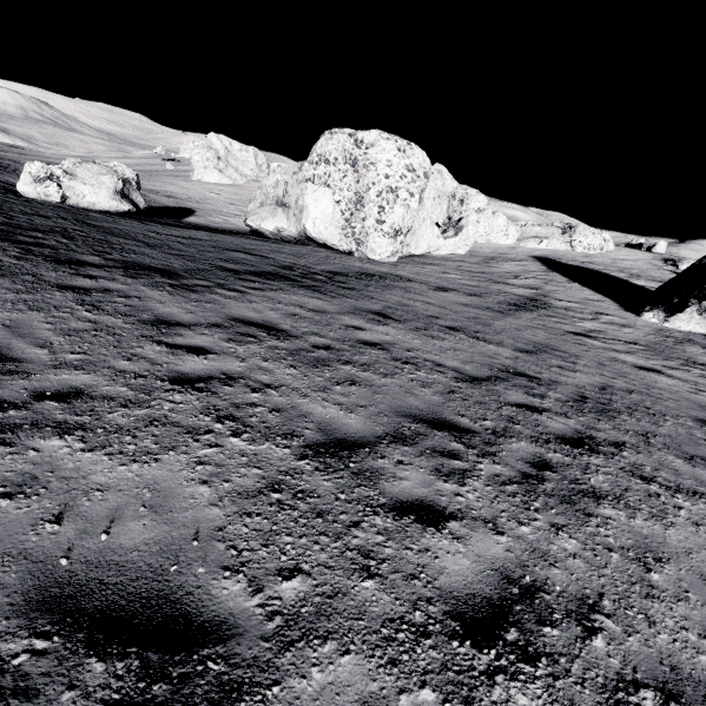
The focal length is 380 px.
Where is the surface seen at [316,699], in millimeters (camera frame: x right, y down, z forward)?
(-200, 1904, 2079)

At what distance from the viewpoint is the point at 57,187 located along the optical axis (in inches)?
742

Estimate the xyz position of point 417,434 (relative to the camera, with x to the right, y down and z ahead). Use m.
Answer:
(0.87, 1.08, 5.03)

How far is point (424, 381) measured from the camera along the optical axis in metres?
6.86

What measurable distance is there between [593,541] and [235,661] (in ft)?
11.7

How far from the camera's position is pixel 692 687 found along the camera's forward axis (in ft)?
8.72

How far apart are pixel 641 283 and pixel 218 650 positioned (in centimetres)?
3442

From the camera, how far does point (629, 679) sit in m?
2.60

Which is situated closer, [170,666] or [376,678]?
[170,666]

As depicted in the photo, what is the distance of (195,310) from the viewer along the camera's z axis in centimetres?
752

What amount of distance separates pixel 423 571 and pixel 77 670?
227 cm

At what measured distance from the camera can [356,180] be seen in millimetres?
22321

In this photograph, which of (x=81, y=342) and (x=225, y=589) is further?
(x=81, y=342)

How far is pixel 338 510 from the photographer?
3415 millimetres

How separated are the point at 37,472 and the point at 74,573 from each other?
3.60ft

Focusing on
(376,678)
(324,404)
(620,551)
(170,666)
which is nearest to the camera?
(170,666)

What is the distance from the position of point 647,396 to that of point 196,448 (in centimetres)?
1058

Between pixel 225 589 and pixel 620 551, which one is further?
pixel 620 551

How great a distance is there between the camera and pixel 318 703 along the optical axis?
207cm

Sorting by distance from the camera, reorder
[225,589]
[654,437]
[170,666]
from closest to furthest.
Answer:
1. [170,666]
2. [225,589]
3. [654,437]

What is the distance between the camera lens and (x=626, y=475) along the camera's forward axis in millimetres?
5352

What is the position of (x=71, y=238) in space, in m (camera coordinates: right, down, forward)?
(-8.30, -3.38, 11.13)

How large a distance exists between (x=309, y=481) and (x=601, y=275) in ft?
107
